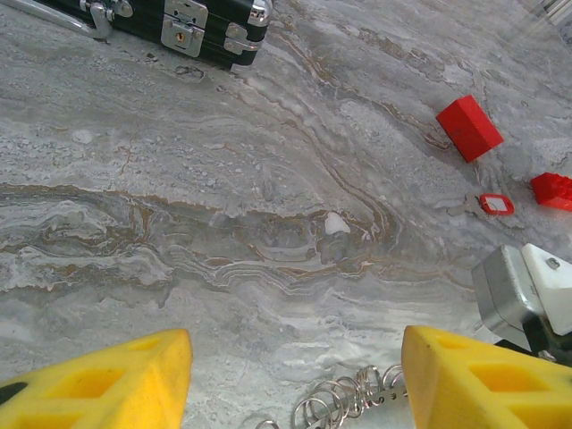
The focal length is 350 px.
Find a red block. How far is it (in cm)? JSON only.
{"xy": [463, 120], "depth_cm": 34.8}
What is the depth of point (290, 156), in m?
0.27
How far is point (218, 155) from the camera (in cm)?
24.9
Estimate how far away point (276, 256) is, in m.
0.24
